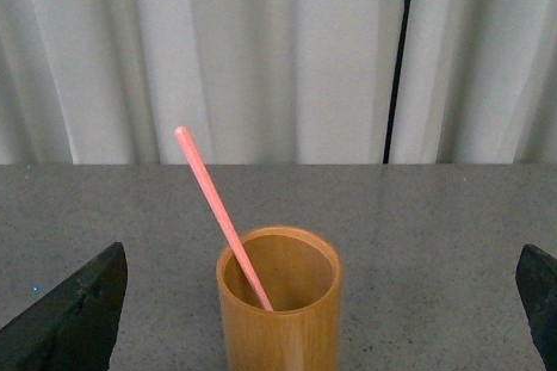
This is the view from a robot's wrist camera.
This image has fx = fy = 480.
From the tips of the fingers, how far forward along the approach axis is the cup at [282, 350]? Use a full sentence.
Measured along the approach axis, the fingertips are short of the cup at [282, 350] by 115 mm.

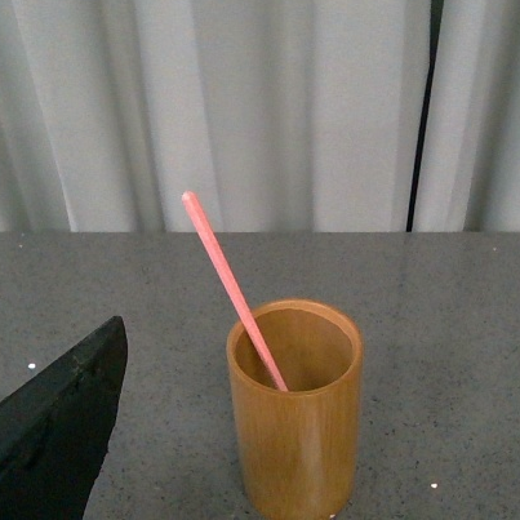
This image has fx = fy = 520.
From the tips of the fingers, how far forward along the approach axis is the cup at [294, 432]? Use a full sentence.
Measured along the approach axis, the fingertips are short of the cup at [294, 432] by 114 mm.

